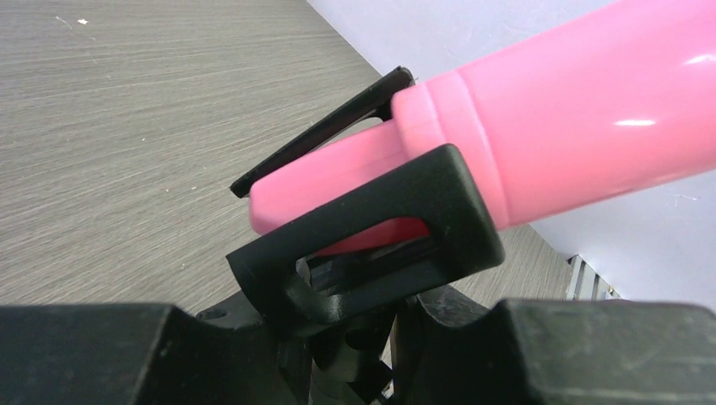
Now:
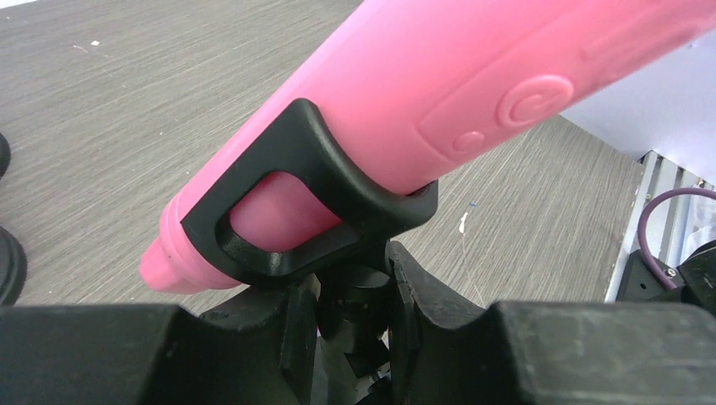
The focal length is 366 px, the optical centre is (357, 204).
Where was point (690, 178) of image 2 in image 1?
[603, 285]
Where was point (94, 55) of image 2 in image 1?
[80, 34]
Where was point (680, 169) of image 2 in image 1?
[597, 275]
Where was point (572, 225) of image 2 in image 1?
hidden
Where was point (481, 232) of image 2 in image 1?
hidden
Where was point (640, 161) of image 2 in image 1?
[568, 262]
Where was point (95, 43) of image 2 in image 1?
[83, 21]
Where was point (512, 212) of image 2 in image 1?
[472, 291]
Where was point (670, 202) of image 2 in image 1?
hidden
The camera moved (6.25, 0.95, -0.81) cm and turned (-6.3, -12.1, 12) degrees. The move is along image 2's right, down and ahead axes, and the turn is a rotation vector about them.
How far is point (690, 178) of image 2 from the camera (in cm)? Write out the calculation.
In image 1: (603, 285)
Lens distortion: small
Without the rotation = (603, 285) rotated by (6.3, 12.1, -12) degrees = (742, 184)
Disparity in x = 742 - 690 = 52 px
Pixels from centre = 742 - 357 = 385 px
Depth = (focal length · move right - pixels from centre · move ahead) / disparity = (366 · 6.25 - 385 · (-0.81)) / 52 = (2287.5 - (-311.85)) / 52 = 2599.35 / 52 = 50.0 cm
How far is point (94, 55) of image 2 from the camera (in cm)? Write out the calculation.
In image 1: (80, 34)
Lens distortion: small
Without the rotation = (80, 34) rotated by (6.3, 12.1, -12) degrees = (147, 59)
Disparity in x = 147 - 94 = 53 px
Pixels from centre = 147 - 357 = -210 px
Depth = (focal length · move right - pixels from centre · move ahead) / disparity = (366 · 6.25 - (-210) · (-0.81)) / 53 = (2287.5 - 170.1) / 53 = 2117.4 / 53 = 40.0 cm
